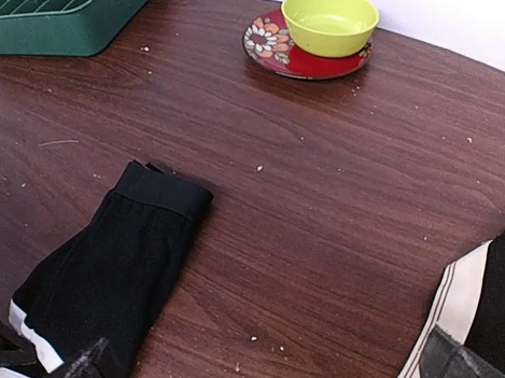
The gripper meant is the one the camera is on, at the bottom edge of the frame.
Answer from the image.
[INFO] end effector to the red flowered plate @ 268,45 axial: 392 millimetres
[INFO] the black fabric @ 106,284 range from camera: 251 millimetres
[INFO] Tool tip up/down in camera frame to the red flowered plate @ 268,45: up
[INFO] sideways alignment to the black fabric @ 106,284: 124 millimetres left
